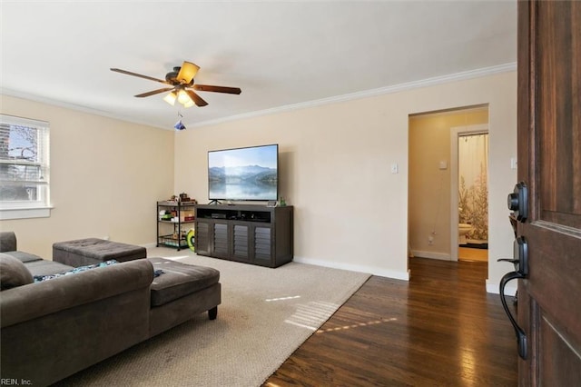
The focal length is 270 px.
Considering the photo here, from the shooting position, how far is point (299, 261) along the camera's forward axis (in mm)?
4121

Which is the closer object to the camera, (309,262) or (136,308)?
(136,308)

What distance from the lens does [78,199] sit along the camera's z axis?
13.7 ft

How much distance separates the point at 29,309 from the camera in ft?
4.14

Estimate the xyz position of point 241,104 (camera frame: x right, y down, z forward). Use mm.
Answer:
(-743, -1354, 4141)

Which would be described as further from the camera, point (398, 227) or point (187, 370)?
point (398, 227)

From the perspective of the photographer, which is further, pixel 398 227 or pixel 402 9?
pixel 398 227

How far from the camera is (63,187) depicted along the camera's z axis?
4.01 metres

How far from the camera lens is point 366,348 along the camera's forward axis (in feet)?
6.26

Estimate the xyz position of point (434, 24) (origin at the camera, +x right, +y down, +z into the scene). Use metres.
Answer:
(1.14, -1.34, 2.14)

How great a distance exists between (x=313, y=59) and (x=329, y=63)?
0.19 metres

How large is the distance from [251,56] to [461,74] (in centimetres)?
230

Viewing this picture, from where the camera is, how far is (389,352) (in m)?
1.86

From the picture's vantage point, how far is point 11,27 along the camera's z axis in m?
2.18

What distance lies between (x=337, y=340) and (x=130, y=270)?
1.51m

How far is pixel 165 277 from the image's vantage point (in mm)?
2031

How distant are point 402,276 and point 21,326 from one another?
11.1ft

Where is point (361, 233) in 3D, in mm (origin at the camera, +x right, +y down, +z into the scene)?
(959, 531, 3643)

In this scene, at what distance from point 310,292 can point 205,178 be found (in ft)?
10.6

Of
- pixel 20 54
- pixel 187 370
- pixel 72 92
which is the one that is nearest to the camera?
pixel 187 370

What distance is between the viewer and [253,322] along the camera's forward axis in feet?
7.39

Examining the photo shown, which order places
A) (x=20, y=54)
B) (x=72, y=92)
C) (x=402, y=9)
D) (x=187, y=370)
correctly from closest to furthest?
(x=187, y=370)
(x=402, y=9)
(x=20, y=54)
(x=72, y=92)

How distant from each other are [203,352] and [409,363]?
4.45ft
